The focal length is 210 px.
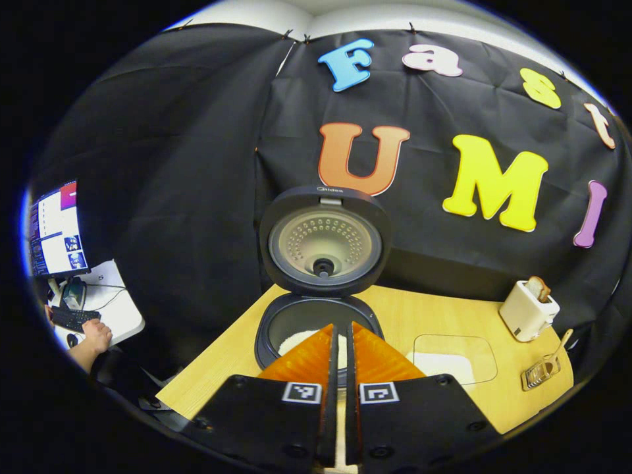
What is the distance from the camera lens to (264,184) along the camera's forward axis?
2.583ft

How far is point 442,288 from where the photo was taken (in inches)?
24.85

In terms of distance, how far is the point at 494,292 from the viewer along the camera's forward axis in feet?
1.749

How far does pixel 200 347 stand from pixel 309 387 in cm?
121.7

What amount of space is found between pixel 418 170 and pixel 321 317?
529 millimetres

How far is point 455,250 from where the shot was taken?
0.547 m

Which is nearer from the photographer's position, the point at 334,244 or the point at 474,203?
the point at 334,244

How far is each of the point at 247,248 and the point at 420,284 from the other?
2.320 ft

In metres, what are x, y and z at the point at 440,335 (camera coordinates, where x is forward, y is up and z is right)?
(0.437, -0.310, 0.327)

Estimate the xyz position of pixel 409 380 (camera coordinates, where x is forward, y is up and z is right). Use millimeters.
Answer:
(59, -66, 35)

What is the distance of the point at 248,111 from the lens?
0.669 meters

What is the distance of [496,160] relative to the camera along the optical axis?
38.8cm

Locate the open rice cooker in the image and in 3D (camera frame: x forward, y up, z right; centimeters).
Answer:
(322,290), at (39.7, -11.9, 1.2)

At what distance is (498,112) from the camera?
32.7cm

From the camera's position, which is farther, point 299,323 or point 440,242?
point 440,242

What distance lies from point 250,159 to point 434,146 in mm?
666

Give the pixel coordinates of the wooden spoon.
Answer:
(563, 342)

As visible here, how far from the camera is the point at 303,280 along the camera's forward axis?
1.298 feet

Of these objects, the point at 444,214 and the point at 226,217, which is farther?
the point at 226,217
